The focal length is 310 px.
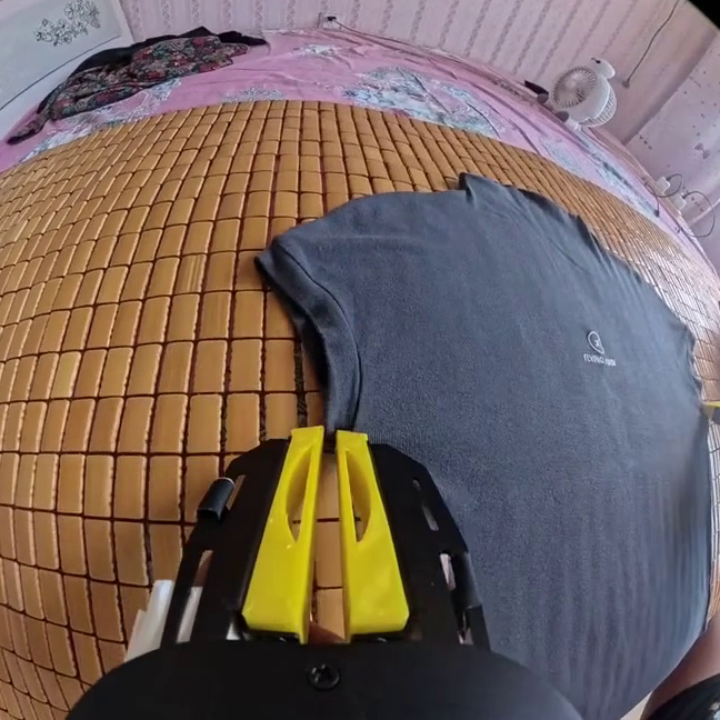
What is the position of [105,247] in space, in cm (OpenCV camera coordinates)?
(-22.3, -11.6, 22.0)

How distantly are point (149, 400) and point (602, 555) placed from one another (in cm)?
36.0

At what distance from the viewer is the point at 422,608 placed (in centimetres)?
5.3

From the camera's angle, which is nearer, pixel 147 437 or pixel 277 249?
pixel 147 437

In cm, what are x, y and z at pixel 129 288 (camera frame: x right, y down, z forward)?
(-17.8, -6.6, 20.6)

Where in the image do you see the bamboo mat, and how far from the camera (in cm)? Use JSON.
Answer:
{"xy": [110, 330], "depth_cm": 18.8}

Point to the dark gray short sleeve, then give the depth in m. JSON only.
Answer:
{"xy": [510, 397], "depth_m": 0.220}

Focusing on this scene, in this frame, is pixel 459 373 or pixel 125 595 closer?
pixel 125 595

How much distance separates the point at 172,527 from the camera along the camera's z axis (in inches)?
5.38

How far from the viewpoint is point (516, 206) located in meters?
0.350

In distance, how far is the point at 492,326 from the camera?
0.247 m

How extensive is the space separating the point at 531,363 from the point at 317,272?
183 millimetres

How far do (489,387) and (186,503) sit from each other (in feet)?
0.704

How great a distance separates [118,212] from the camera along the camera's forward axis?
9.50 inches

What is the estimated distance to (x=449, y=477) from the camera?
18.0 centimetres

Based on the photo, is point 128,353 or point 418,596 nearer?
point 418,596

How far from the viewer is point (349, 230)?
25.6 centimetres

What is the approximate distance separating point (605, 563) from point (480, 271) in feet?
0.896

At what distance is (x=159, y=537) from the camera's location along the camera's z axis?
0.132m
